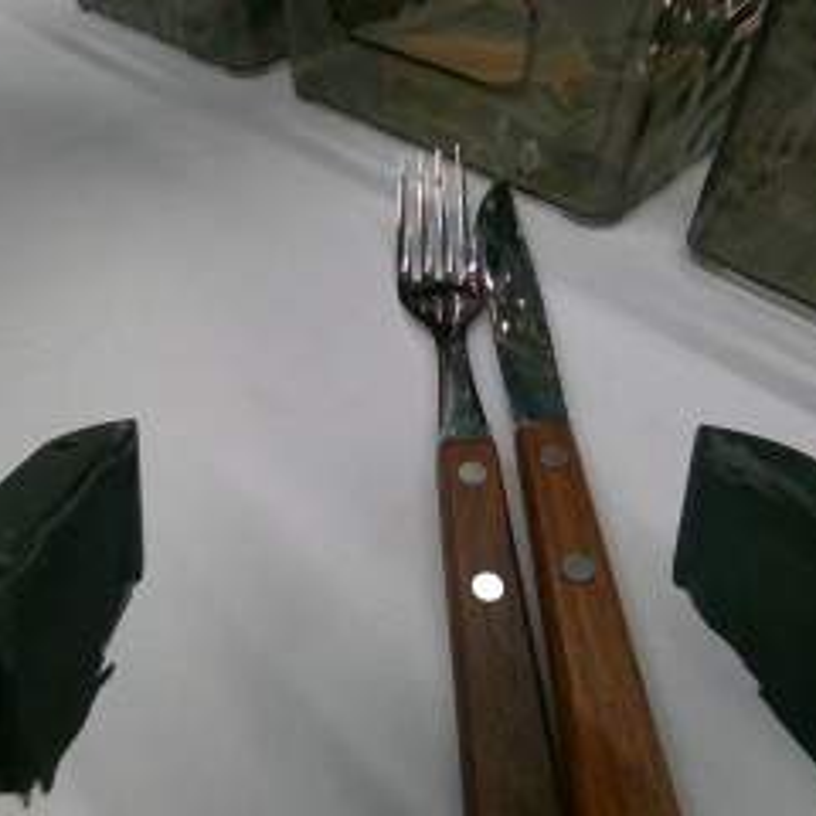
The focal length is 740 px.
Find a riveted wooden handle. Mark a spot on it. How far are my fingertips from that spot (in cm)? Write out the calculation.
Where the fingertips would meet: at (394, 451), depth ~ 11.2 cm
Riveted wooden handle: at (508, 756), depth ~ 11.7 cm
Ahead = object depth - fingertip depth = 11.7 - 11.2 = 0.5 cm
Right of the fingertips ~ 1.8 cm
Down from the fingertips ~ 4.9 cm
Distance = sqrt(ahead**2 + right**2 + down**2) = sqrt(0.5**2 + 1.8**2 + 4.9**2) = 5.2 cm
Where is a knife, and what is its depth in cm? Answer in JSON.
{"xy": [620, 783], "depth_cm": 11.2}
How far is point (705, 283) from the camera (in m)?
0.204
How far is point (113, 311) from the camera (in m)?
0.214
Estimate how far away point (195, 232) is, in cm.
23.8
